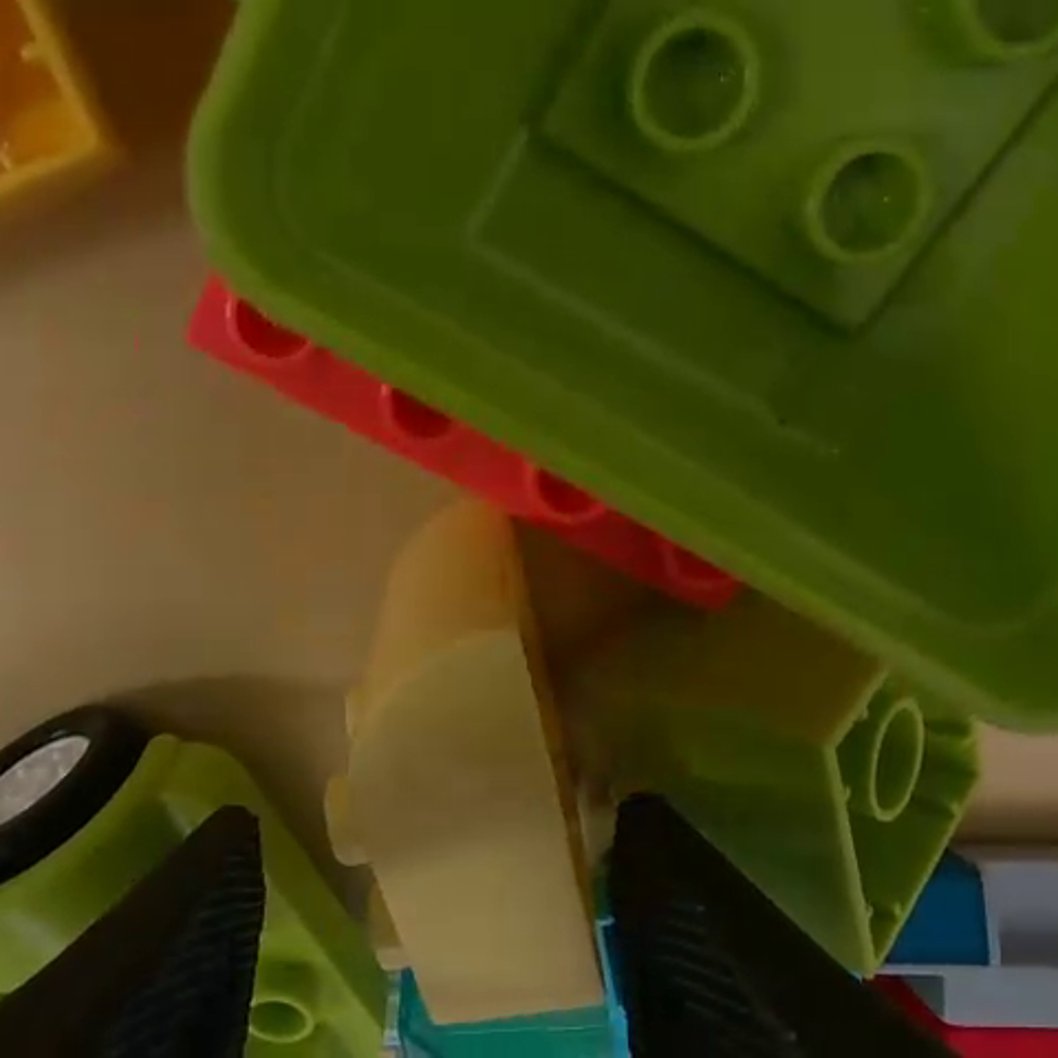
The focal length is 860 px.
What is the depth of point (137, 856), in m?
0.10
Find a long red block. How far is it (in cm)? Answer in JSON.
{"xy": [428, 441], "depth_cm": 8.2}
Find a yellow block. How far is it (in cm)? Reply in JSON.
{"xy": [472, 862], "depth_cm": 8.5}
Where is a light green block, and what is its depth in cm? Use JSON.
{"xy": [748, 772], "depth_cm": 8.4}
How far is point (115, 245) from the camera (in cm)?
9.4
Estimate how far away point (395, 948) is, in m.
0.10
